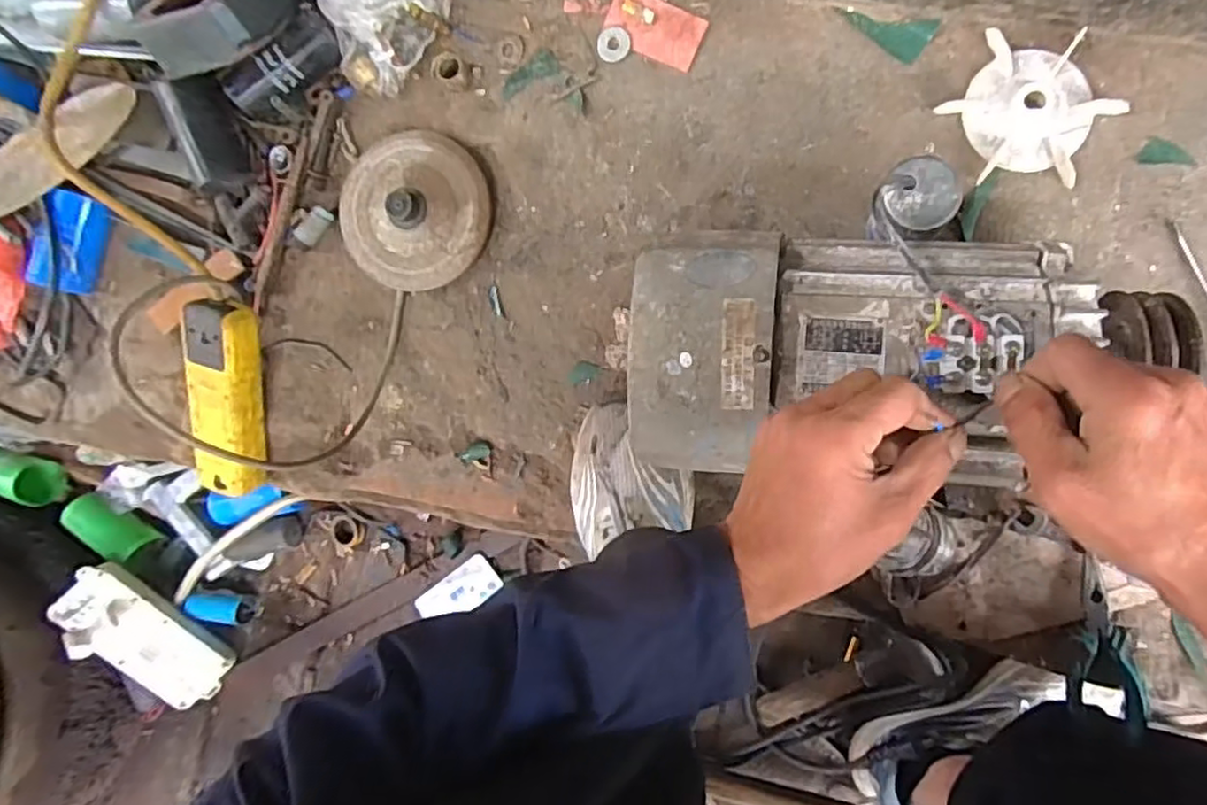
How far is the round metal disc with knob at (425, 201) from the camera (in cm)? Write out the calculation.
Endpoints: (415, 129), (415, 293)
True size ≈ 15.2 cm
Size in pixels = 293 − 129 = 164 px
Focal length ≈ 670 px
Distance from the camera = focal length × true size ÷ size in pixels = 670 × 15.2 ÷ 164 = 62.1 cm
